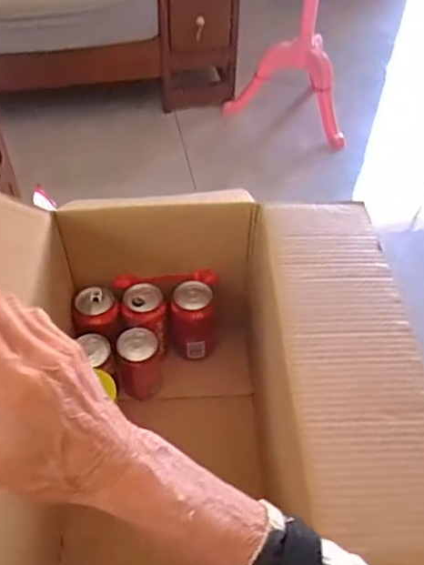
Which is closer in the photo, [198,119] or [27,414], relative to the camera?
[27,414]

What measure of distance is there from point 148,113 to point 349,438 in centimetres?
162.1

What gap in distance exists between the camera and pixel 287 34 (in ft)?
5.500

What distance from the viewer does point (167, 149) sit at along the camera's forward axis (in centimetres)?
189.5

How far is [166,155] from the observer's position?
189.8 cm

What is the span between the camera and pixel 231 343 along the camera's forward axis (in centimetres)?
84.1

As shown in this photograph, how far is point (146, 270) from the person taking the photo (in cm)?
79.9

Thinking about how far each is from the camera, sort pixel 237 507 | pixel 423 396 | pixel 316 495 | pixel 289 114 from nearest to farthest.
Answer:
pixel 237 507 < pixel 316 495 < pixel 423 396 < pixel 289 114

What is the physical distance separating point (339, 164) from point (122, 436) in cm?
158.4

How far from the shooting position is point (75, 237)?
0.770 m

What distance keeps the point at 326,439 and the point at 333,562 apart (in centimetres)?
20.6

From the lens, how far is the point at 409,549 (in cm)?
42.3

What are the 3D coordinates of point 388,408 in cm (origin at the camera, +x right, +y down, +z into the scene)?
(16.0, 11.5, 49.9)

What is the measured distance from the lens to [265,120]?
1.788 metres

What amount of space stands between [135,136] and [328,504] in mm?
1682

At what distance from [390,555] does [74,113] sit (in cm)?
186.0

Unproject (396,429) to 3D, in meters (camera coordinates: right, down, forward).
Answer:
(0.163, 0.131, 0.484)

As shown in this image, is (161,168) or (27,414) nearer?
(27,414)

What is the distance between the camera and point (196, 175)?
1870 mm

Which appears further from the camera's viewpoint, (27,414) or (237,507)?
(237,507)

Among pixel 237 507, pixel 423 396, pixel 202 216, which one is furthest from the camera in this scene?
pixel 202 216

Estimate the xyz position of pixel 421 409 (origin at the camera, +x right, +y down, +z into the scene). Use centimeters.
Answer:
(18.8, 11.5, 49.2)

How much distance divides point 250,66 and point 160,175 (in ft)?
1.482
